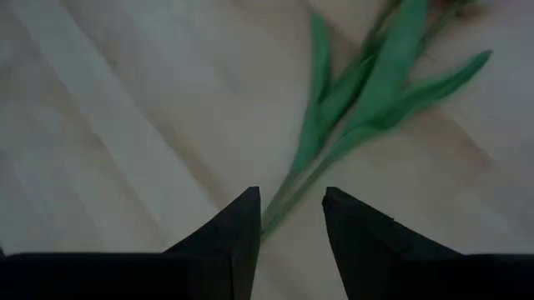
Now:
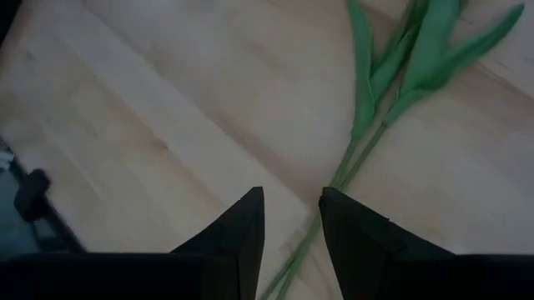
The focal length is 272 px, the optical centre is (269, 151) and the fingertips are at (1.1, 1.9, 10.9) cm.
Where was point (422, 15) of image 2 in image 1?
[379, 48]
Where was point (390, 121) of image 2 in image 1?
[333, 158]
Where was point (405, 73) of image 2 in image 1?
[358, 106]
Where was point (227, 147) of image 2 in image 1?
[163, 155]
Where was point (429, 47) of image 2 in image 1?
[386, 80]
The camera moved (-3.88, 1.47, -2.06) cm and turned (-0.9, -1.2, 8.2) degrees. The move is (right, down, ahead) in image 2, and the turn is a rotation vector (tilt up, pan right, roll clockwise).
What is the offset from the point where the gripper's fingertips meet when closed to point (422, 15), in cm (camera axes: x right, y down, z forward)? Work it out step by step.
Match in image 1: (379, 48)
Lens distortion: small
With the camera's turn undone = (379, 48) rotated by (0.9, 1.2, -8.2) degrees = (370, 27)
Parallax in x = 370 − 422 = -52 px
Pixels from centre = 370 − 269 = 101 px
Depth = (focal length × move right − pixels from centre × move ahead) ÷ parallax = (272 × (-3.88) − 101 × (-2.06)) ÷ (-52) = (-1055.36 − (-208.06)) ÷ (-52) = -847.3 ÷ (-52) = 16.3 cm
Right of the camera ≈ 9.3 cm
Down from the camera ≈ -8.2 cm
From the fingertips = (right, down, depth) − fingertips = (9.3, -8.2, 16.3) − (1.1, 1.9, 10.9) = (8.2, -10.1, 5.4) cm
Between the fingers? no
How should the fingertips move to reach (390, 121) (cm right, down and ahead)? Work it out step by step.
Match in image 1: (333, 158)
Lens distortion: small
With the camera's turn undone = (333, 158) rotated by (0.9, 1.2, -8.2) degrees = (339, 144)
Parallax in x = 339 − 390 = -51 px
Pixels from centre = 339 − 269 = 70 px
Depth = (focal length × move right − pixels from centre × move ahead) ÷ parallax = (272 × (-3.88) − 70 × (-2.06)) ÷ (-51) = (-1055.36 − (-144.2)) ÷ (-51) = -911.16 ÷ (-51) = 17.9 cm
Right of the camera = (x − centre x) × depth ÷ focal length = (390 − 269) × 17.9 ÷ 272 = 8.0 cm
Down from the camera = (y − centre y) × depth ÷ focal length = (121 − 151) × 17.9 ÷ 272 = -2.0 cm
From the fingertips = (right, down, depth) − fingertips = (8.0, -2.0, 17.9) − (1.1, 1.9, 10.9) = (6.9, -3.9, 7.0) cm
Between the fingers? no
